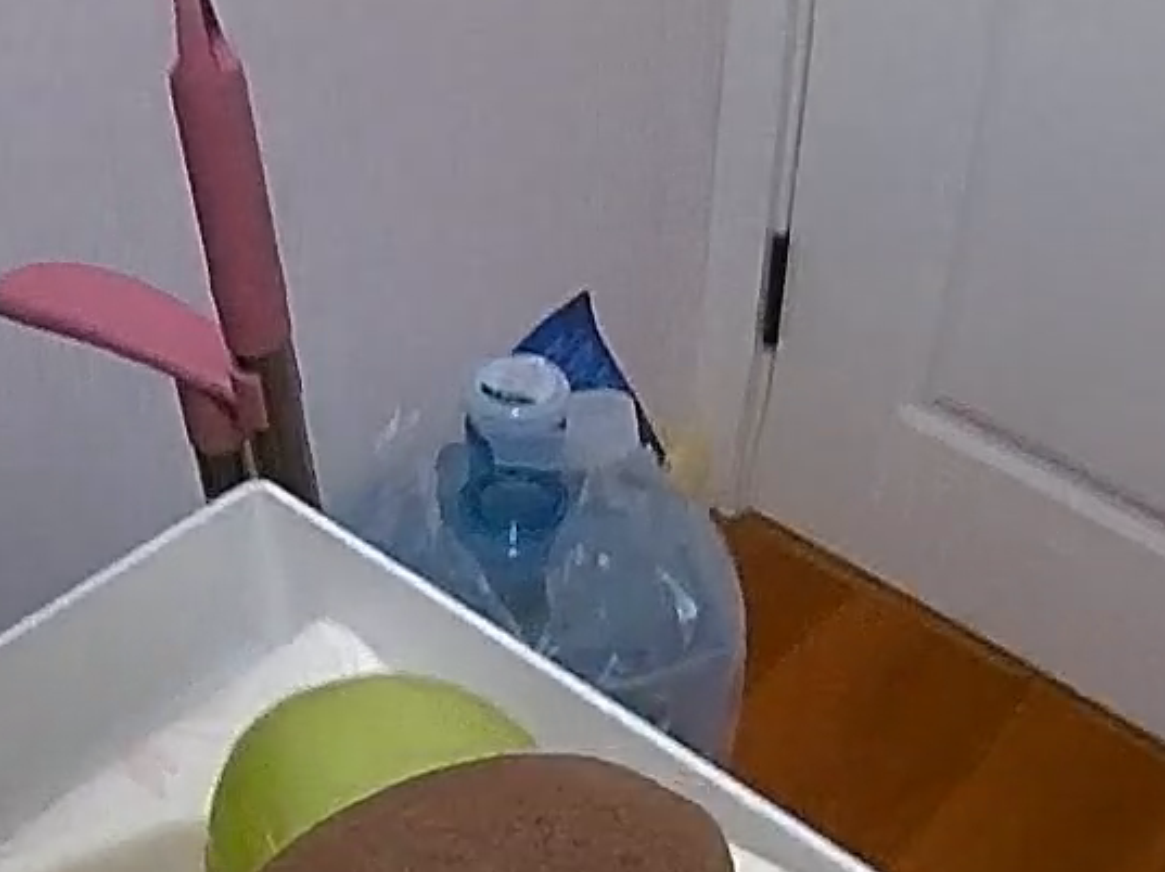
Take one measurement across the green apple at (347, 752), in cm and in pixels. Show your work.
True span ≈ 4.1 cm
Edges: (206, 824), (467, 692)
Span in pixels = √((467 - 206)² + (824 - 692)²) = 292 px
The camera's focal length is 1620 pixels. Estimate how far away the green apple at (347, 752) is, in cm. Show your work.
Distance from the camera = focal length × true span / span in pixels = 1620 × 4.1 / 292 = 22.7 cm
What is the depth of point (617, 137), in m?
1.145
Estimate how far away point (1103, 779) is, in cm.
123.6
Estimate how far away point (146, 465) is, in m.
0.962
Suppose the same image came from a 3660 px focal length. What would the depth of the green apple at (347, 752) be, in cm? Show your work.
Distance from the camera = focal length × true span / span in pixels = 3660 × 4.1 / 292 = 51.4 cm
